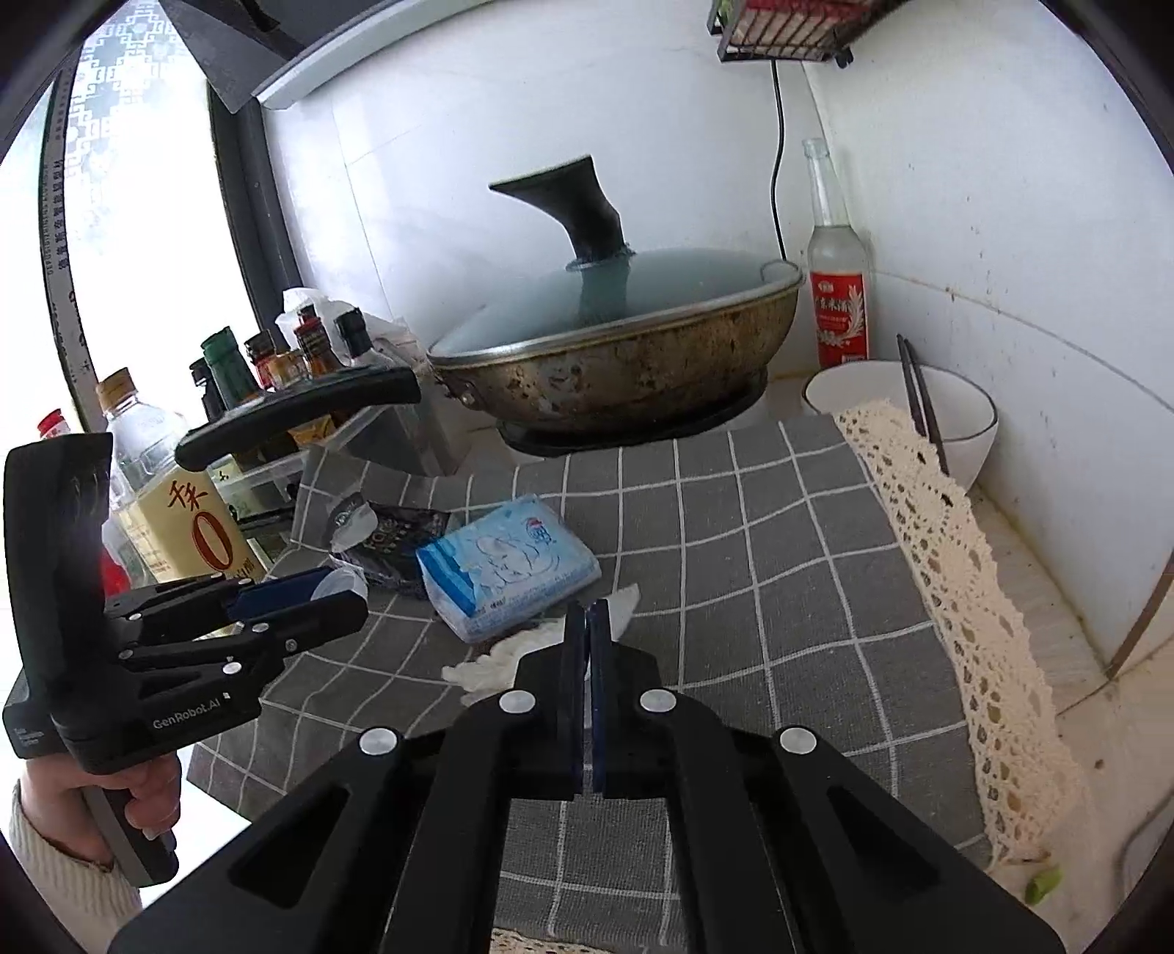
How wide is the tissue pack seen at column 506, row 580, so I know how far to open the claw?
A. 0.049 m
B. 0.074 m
B.
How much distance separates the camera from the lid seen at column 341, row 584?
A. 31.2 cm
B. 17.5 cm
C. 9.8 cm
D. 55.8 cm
B.
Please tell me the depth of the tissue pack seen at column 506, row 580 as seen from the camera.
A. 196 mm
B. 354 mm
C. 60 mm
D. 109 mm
A.
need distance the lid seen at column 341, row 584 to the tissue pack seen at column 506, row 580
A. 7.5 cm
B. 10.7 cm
A.
